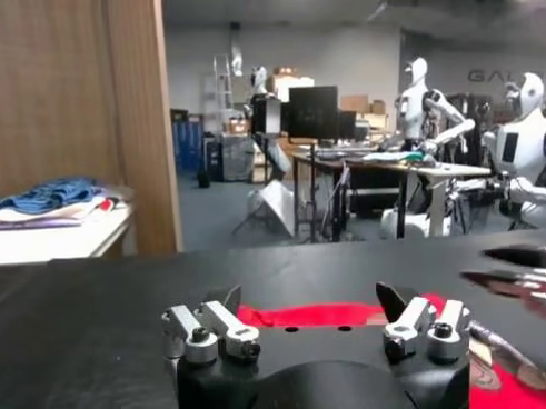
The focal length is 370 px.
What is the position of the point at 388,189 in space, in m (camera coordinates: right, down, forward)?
(1.277, -0.165, 3.953)

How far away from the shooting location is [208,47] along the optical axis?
6.768 meters

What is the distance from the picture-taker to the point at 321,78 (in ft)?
22.745

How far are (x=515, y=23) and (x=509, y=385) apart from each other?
7686 millimetres

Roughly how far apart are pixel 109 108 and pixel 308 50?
618.7cm

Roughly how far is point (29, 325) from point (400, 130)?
9.727ft

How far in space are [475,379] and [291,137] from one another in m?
2.151

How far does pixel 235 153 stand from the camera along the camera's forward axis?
20.530ft

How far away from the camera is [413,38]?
21.557 ft

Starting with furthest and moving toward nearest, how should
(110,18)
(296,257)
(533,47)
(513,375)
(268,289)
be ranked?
(533,47), (110,18), (296,257), (268,289), (513,375)

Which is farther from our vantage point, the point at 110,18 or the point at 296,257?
the point at 110,18

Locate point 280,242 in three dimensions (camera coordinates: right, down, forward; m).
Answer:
(0.072, 0.333, 3.184)

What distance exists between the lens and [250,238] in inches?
130.51

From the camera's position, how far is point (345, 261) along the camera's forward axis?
593mm

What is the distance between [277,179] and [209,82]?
3.639 metres

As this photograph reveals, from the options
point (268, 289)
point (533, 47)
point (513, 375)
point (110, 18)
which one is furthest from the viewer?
point (533, 47)

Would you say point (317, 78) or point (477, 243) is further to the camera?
point (317, 78)

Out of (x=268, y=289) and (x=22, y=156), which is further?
(x=22, y=156)

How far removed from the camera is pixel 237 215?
418.7 cm

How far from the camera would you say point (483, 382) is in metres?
0.278

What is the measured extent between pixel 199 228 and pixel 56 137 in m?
2.406

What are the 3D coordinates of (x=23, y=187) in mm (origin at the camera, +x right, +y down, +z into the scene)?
(-852, -59, 1300)

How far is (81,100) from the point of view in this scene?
130.7 centimetres
